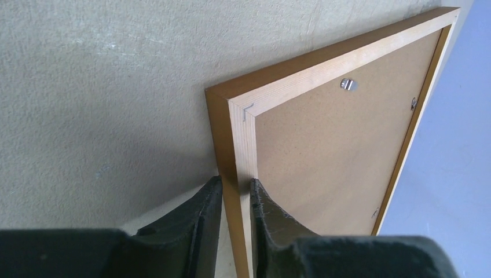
the cork-brown backing board at pixel (329, 135) horizontal offset from tool tip (millimetres; count right as positive): +75
viewer distance to the cork-brown backing board at pixel (329, 135) (millimetres): 208
